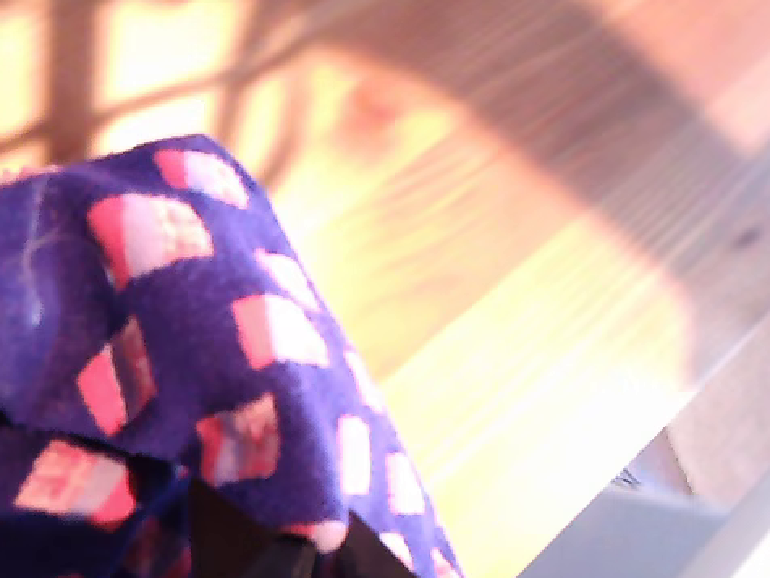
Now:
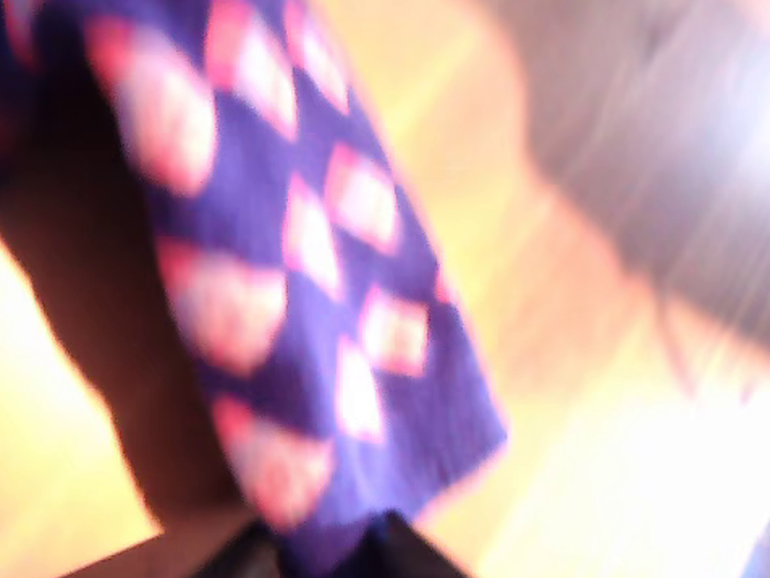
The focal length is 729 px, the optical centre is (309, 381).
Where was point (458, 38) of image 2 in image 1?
out of view
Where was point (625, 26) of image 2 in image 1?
out of view
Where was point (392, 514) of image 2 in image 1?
on the gripper
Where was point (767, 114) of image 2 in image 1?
out of view
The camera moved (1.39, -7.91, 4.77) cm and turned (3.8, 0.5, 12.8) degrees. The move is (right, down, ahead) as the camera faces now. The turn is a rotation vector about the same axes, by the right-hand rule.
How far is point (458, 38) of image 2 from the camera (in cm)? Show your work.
Same point in image 1: out of view, so can't triangulate
Estimated depth ≈ 18.3 cm
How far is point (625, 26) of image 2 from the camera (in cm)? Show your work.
Same point in image 1: out of view, so can't triangulate
Estimated depth ≈ 21.0 cm
